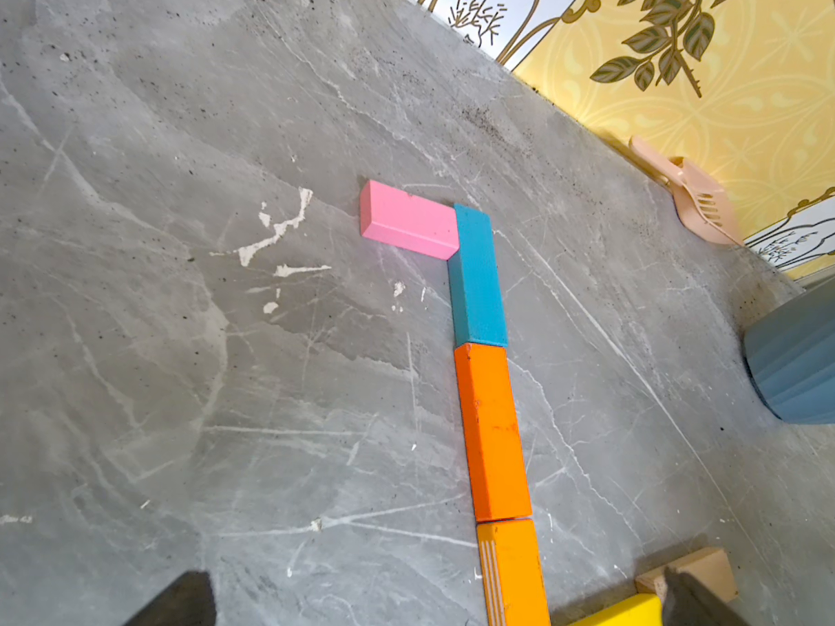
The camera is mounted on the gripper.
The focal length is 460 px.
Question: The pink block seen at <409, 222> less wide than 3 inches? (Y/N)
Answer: Y

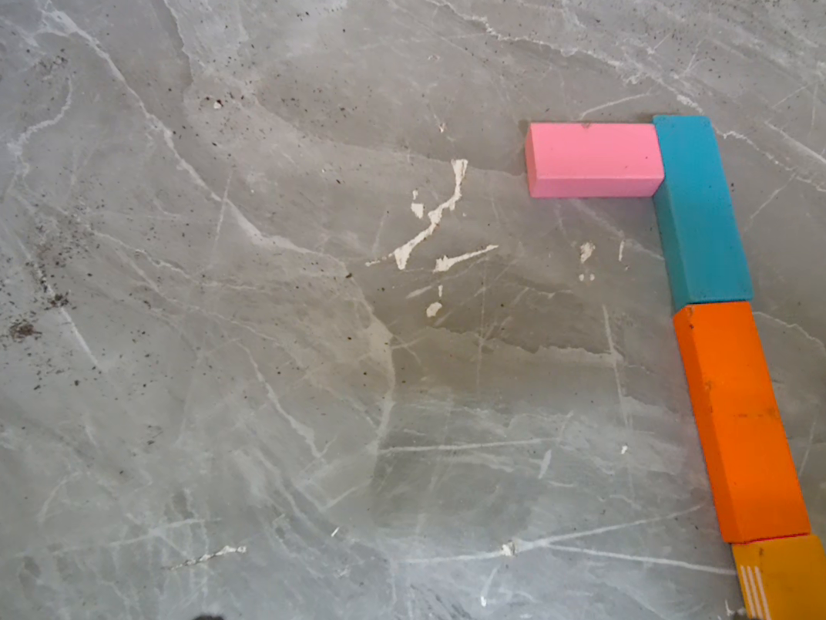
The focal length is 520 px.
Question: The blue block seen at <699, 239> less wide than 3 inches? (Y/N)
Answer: Y

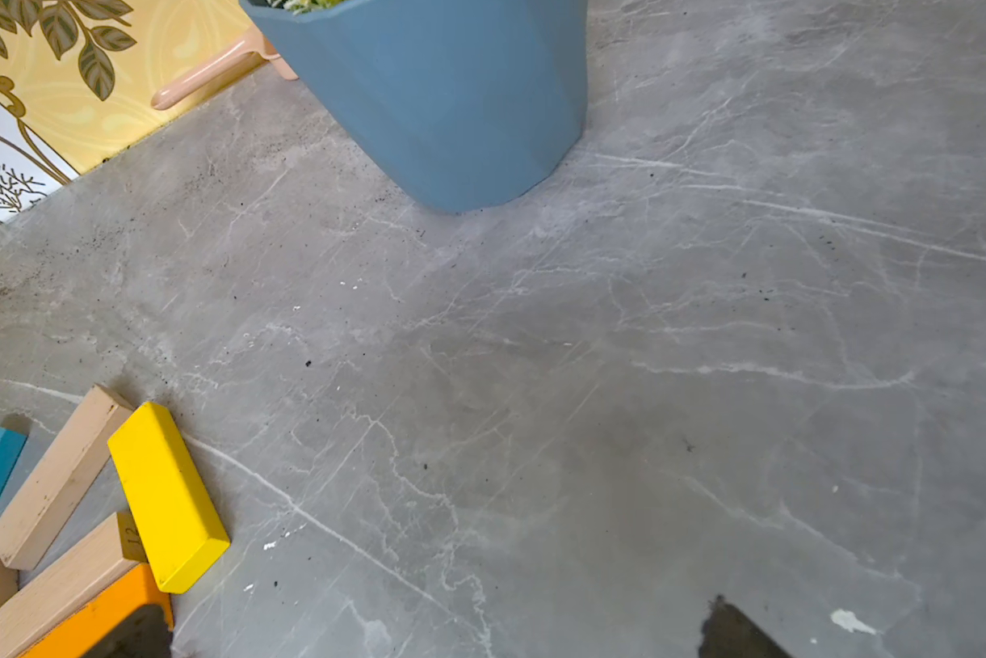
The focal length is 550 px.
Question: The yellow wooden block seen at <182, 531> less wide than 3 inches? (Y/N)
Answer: Y

